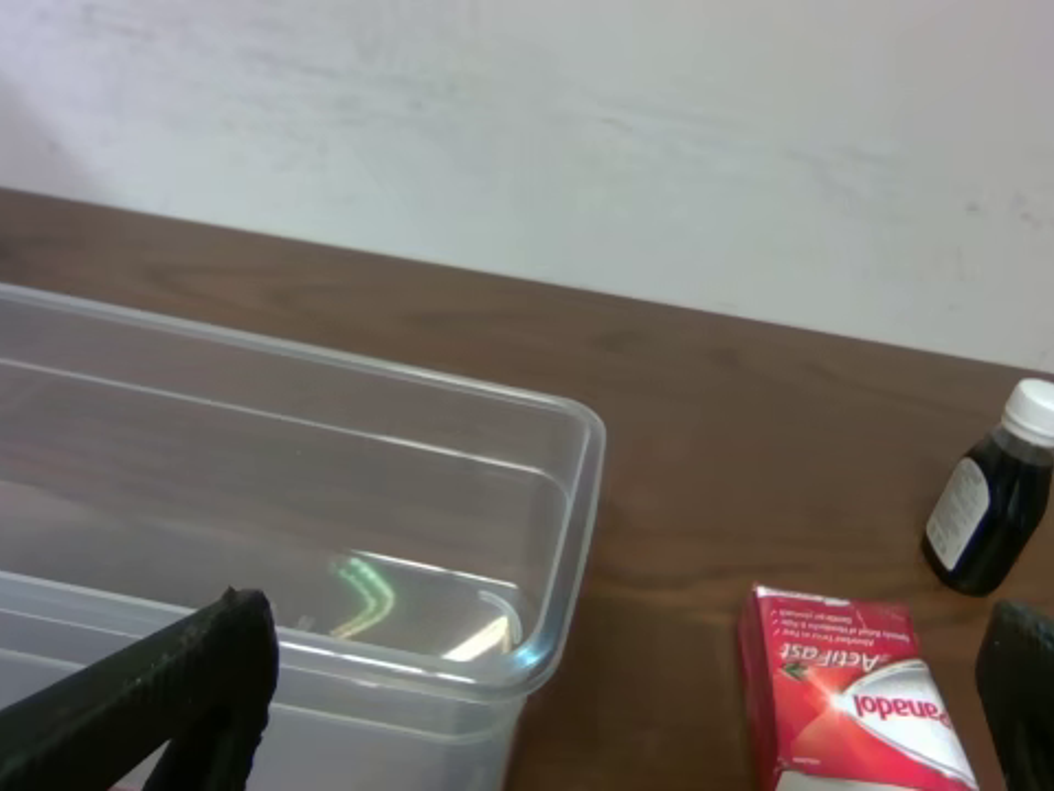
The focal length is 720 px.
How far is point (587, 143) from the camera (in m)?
0.551
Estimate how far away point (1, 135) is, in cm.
55.9
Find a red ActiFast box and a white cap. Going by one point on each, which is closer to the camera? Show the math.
Red ActiFast box: pixel (848, 721), depth: about 24.7 cm
White cap: pixel (1044, 407), depth: about 32.7 cm
Comparison: 24.7 < 32.7
Closer: red ActiFast box
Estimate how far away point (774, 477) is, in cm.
42.7
